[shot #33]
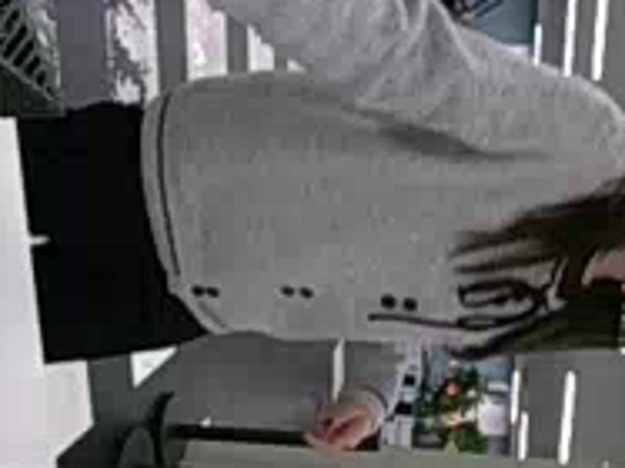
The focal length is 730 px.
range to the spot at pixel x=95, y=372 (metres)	2.38
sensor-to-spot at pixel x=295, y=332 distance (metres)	0.97
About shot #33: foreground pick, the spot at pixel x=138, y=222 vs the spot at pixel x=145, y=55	spot at pixel x=138, y=222
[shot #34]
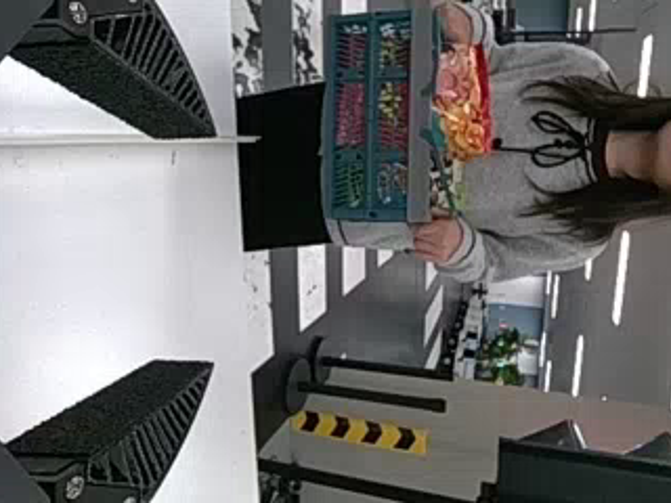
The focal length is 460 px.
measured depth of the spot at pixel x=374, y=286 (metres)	4.22
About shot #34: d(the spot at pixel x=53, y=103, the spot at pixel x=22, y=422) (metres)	0.29
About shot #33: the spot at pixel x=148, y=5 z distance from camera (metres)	2.77
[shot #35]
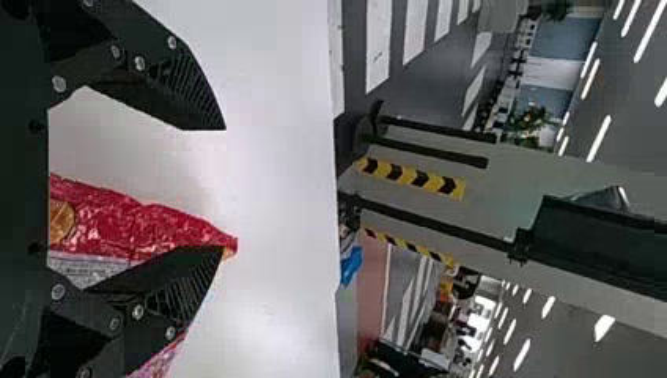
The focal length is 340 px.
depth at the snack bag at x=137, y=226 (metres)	0.26
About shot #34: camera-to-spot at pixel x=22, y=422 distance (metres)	0.42
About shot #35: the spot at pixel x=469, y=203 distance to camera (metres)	2.31
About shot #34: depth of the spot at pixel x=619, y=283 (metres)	5.69
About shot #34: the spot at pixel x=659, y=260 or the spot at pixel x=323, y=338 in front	spot at pixel x=323, y=338
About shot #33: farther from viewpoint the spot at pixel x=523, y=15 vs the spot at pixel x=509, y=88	spot at pixel x=523, y=15
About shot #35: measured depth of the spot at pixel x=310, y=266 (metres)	0.58
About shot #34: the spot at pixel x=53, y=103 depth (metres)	0.43
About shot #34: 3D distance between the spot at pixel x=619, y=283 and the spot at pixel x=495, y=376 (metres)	5.19
